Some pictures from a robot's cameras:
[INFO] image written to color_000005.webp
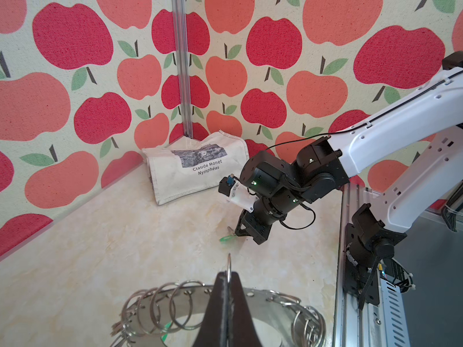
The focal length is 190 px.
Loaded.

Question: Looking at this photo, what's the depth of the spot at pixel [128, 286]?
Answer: 42.1cm or so.

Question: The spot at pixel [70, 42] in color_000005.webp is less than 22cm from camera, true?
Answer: no

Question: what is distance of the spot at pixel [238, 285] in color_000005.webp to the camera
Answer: I'd say 8.2cm.

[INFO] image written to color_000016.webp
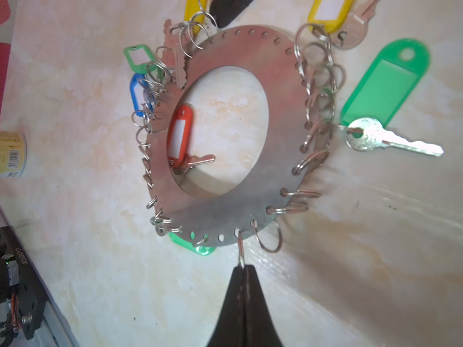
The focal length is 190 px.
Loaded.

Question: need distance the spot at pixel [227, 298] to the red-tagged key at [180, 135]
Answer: They're about 11.8cm apart.

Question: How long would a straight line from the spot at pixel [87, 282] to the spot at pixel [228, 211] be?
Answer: 22.4cm

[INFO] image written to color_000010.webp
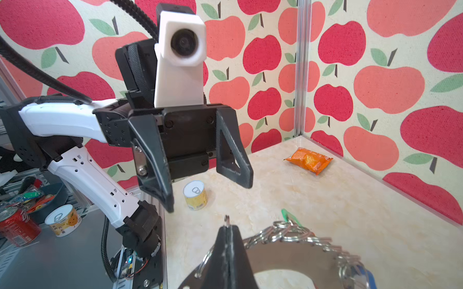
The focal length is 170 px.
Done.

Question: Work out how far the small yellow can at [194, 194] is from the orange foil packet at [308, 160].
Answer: Roughly 43.1cm.

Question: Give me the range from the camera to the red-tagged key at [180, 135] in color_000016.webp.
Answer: The red-tagged key at [180, 135] in color_000016.webp sits about 15.8cm away.

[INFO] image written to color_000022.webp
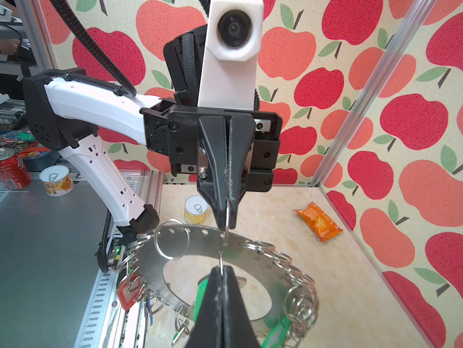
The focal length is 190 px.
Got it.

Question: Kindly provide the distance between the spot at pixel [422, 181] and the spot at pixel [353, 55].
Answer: ~41.5cm

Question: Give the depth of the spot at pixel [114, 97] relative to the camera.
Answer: Looks like 27.2cm.

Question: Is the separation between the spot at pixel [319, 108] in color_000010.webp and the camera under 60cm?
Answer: no

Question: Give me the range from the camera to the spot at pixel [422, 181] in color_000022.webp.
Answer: Roughly 59.9cm.

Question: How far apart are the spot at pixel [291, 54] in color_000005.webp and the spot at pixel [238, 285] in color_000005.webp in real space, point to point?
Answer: Looks like 70.1cm.

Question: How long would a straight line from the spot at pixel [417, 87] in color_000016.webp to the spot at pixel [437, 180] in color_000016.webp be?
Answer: Around 4.2cm.

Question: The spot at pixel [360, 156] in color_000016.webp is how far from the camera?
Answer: Approximately 9.9cm.

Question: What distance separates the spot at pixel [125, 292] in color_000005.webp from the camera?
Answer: Roughly 41.3cm from the viewpoint.

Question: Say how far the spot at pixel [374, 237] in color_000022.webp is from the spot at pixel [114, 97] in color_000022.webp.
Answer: They're about 87.2cm apart.

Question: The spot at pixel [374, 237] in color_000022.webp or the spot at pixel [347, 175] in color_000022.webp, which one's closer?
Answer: That would be the spot at pixel [374, 237] in color_000022.webp.

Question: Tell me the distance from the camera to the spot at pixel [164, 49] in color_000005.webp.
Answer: Its depth is about 72.7cm.

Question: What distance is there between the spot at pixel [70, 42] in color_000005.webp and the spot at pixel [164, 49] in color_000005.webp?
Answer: Around 32.2cm.

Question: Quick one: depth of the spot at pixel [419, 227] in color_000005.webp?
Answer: About 60.1cm from the camera.

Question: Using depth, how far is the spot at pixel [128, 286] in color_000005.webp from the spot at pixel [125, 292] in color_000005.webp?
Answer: It's about 1.1cm.

